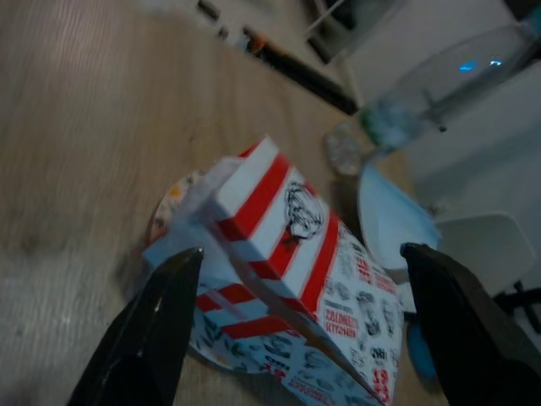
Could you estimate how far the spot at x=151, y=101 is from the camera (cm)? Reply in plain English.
Along the camera's viewing axis, the spot at x=151, y=101 is 31.9 centimetres out.
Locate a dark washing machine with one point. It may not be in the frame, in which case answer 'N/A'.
N/A
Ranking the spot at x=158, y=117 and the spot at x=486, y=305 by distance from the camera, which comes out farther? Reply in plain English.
Of the spot at x=158, y=117 and the spot at x=486, y=305, the more remote from the camera is the spot at x=158, y=117.
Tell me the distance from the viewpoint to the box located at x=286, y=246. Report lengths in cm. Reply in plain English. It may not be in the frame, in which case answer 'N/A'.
The box located at x=286, y=246 appears at a camera distance of 21.6 centimetres.
